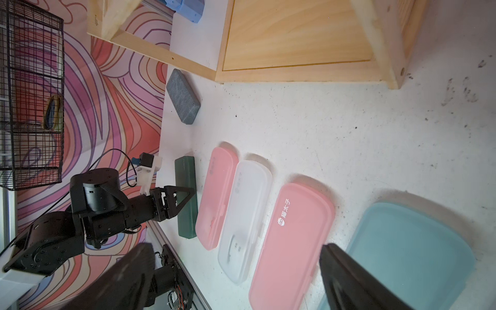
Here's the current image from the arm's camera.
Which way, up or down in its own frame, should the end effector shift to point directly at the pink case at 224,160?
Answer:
down
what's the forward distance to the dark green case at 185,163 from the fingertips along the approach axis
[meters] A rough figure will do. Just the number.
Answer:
0.34
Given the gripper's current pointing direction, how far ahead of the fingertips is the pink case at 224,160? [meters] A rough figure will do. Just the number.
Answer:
0.26
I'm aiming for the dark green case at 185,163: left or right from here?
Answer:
left
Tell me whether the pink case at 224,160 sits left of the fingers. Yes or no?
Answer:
yes
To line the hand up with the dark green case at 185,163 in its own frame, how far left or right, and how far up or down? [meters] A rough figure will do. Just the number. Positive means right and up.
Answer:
(-0.15, -0.14)
